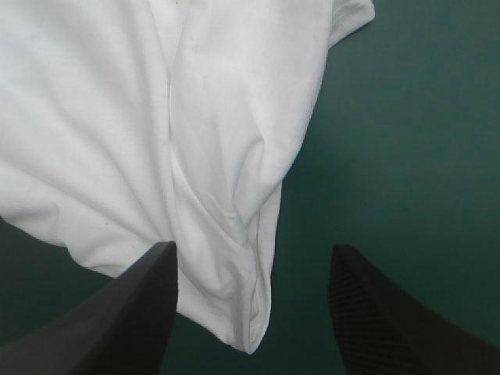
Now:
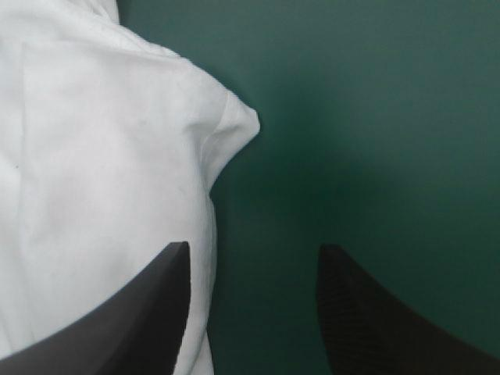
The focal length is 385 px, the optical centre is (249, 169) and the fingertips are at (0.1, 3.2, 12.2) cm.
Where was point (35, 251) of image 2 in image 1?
[194, 57]
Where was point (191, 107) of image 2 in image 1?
out of view
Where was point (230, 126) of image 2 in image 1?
[357, 4]
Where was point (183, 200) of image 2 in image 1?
[313, 47]
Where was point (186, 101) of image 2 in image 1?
out of view
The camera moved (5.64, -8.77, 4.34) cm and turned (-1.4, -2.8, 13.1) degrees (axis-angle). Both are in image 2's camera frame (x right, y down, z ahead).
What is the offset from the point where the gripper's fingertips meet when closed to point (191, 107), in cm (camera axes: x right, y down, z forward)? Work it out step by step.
In image 1: out of view, so can't triangulate
Depth by eye: about 15.7 cm
Right of the camera = (x - centre x) * depth / focal length = (191 - 249) * 15.7 / 385 = -2.4 cm
Down from the camera = (y - centre y) * depth / focal length = (107 - 169) * 15.7 / 385 = -2.5 cm
Offset = (right, down, depth) - fingertips = (-2.4, -2.5, 15.7) - (0.1, 3.2, 12.2) = (-2.5, -5.7, 3.5) cm
Between the fingers? no
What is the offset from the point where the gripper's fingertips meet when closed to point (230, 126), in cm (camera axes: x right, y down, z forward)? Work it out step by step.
In image 1: (357, 4)
Lens distortion: small
Corrected for the turn = (357, 4) rotated by (1.4, 2.8, -13.1) degrees = (336, -32)
Disparity in y = -32 - 126 = -158 px
Pixels from centre = -32 - 169 = -201 px
Depth = (focal length * move down - pixels from centre * move ahead) / disparity = (385 * (-8.77) - (-201) * 4.34) / (-158) = (-3376.45 - (-872.34)) / (-158) = -2504.11 / (-158) = 15.8 cm
Right of the camera = (x - centre x) * depth / focal length = (230 - 249) * 15.8 / 385 = -0.8 cm
Down from the camera = (y - centre y) * depth / focal length = (126 - 169) * 15.8 / 385 = -1.8 cm
Offset = (right, down, depth) - fingertips = (-0.8, -1.8, 15.8) - (0.1, 3.2, 12.2) = (-0.9, -5.0, 3.6) cm
Between the fingers? no
